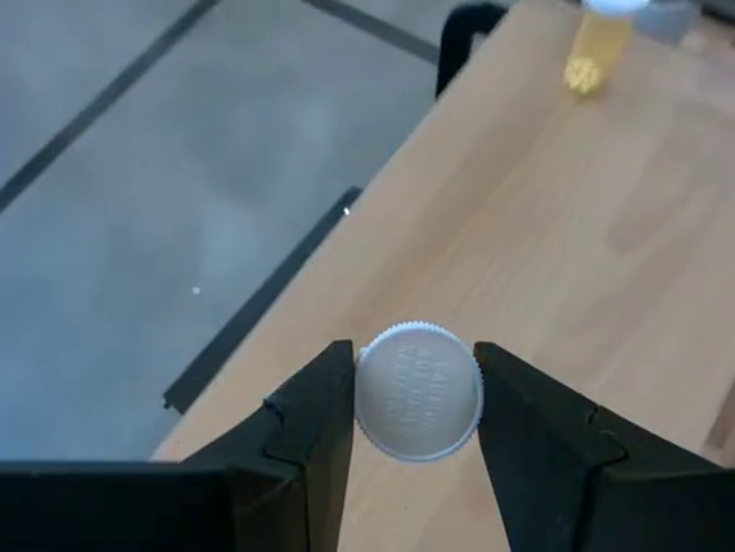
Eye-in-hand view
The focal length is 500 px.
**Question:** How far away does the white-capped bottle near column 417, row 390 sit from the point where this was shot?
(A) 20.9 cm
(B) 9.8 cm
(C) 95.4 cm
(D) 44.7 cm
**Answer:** B

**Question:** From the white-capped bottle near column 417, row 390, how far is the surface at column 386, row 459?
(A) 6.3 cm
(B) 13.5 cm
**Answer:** B

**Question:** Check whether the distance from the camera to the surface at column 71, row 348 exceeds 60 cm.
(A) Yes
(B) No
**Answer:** A

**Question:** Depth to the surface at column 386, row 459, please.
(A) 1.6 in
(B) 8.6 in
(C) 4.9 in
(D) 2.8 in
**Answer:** B

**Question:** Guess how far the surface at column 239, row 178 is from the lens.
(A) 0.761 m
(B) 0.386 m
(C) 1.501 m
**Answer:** C

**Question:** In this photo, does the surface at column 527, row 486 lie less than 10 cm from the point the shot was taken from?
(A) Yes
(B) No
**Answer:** A

